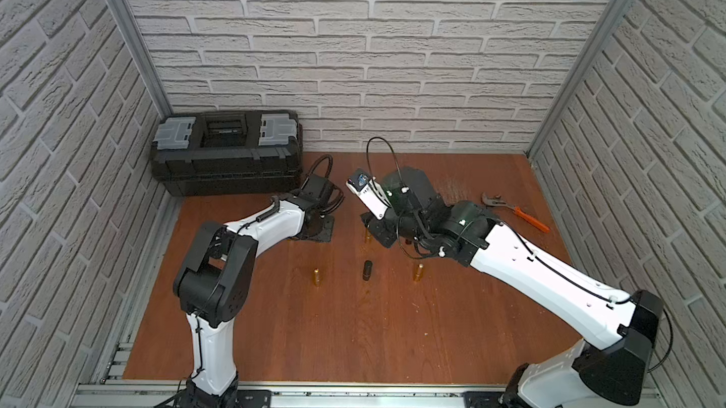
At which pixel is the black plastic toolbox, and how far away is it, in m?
(231, 151), 0.982 m
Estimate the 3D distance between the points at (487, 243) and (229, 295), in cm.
35.9
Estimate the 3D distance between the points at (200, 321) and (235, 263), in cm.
11.2
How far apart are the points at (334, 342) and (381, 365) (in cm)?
11.5
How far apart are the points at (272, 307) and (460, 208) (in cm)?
56.2
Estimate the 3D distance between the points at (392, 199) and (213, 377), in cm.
42.3
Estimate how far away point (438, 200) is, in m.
0.550
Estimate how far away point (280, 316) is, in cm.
88.4
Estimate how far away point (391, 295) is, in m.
0.920
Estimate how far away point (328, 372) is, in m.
0.807
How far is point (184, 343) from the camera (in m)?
0.834
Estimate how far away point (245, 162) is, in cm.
99.3
